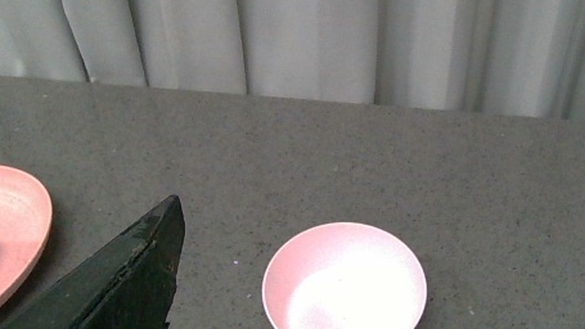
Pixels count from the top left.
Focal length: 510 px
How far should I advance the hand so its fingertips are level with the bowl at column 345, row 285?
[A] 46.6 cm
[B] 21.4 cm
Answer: B
